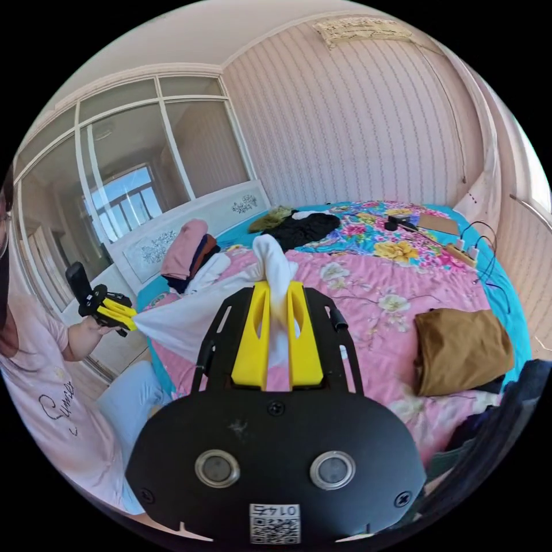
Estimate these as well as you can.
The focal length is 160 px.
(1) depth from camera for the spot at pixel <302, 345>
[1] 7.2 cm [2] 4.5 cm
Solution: [1] 7.2 cm
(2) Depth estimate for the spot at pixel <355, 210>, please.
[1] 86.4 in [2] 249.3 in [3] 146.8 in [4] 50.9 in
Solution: [4] 50.9 in
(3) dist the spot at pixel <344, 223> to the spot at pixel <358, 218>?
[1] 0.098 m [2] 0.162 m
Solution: [2] 0.162 m
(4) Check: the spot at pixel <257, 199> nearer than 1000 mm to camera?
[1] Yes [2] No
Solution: [2] No
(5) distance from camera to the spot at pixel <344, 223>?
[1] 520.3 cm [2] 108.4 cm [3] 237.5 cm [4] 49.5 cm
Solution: [2] 108.4 cm
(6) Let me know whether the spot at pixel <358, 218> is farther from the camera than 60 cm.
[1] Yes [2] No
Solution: [1] Yes
